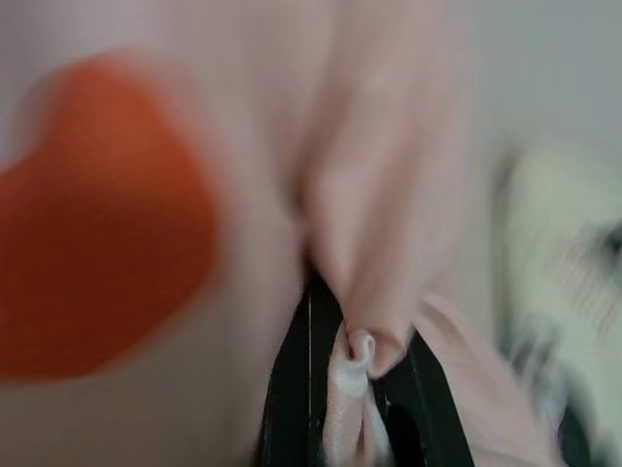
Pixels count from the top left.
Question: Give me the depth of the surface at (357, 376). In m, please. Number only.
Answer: 0.067

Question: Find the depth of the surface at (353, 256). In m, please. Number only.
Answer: 0.078

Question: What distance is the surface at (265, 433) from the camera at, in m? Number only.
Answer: 0.062

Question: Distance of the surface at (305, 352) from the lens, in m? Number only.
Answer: 0.069

